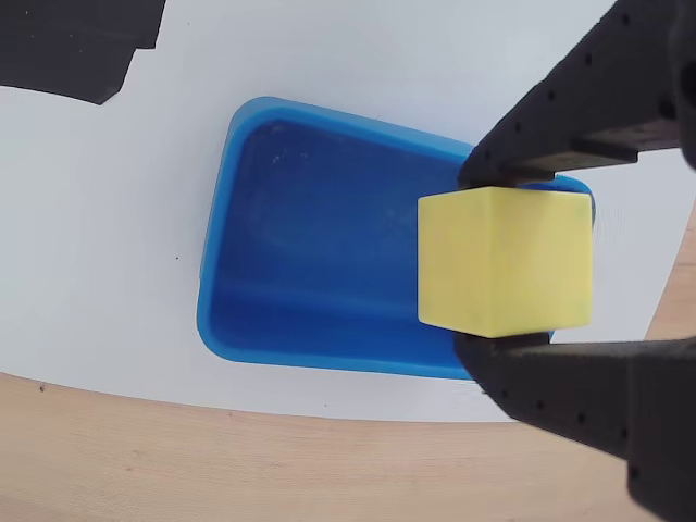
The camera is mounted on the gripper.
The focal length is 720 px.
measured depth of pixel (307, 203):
24.1 cm.
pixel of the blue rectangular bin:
(326, 256)
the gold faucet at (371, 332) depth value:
Not found.
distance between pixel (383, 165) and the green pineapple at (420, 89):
Not found.
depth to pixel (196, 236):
23.5 cm.
